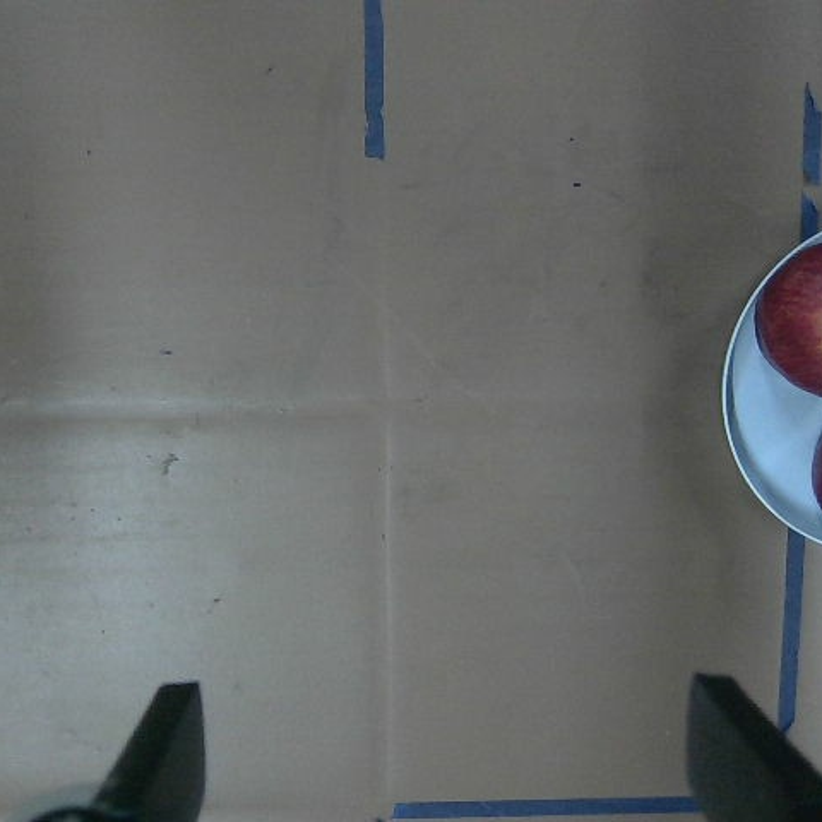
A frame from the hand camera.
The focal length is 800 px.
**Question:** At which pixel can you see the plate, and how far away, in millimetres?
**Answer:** x=764, y=446, 433 millimeters

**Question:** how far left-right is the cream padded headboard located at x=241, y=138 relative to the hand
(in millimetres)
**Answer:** This image doesn't seem to have a cream padded headboard in it.

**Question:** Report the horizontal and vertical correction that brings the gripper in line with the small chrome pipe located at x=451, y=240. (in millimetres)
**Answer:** I don't see the small chrome pipe anywhere in the frame.

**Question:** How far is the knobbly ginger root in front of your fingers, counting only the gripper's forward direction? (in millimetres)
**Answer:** I don't see a knobbly ginger root.

